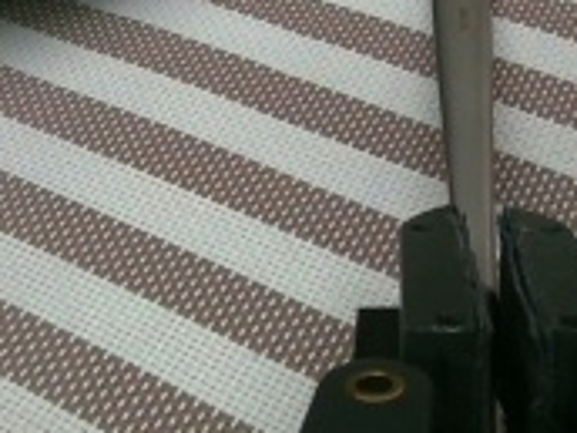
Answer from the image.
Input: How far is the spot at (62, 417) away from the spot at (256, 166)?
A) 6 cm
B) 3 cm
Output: A
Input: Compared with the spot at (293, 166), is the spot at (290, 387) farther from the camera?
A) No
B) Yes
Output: A
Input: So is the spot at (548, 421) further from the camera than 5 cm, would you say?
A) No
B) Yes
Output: B
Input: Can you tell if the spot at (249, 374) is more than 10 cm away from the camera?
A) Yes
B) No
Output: A
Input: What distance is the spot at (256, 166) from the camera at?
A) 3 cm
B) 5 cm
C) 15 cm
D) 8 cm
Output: C
